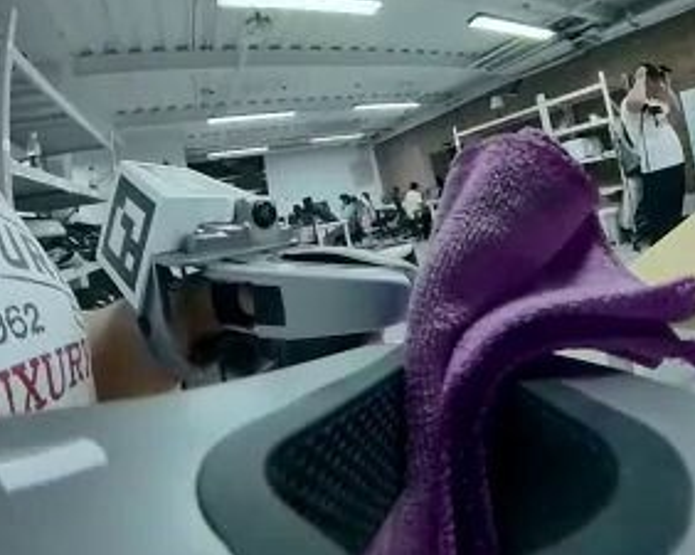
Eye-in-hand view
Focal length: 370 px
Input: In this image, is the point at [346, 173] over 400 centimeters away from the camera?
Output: Yes.
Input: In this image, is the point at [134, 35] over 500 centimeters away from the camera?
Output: No.
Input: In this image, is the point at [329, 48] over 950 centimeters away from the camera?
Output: No.
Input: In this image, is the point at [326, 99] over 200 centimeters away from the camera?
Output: Yes.
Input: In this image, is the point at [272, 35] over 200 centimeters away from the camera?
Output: Yes.
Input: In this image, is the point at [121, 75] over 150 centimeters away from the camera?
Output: Yes.
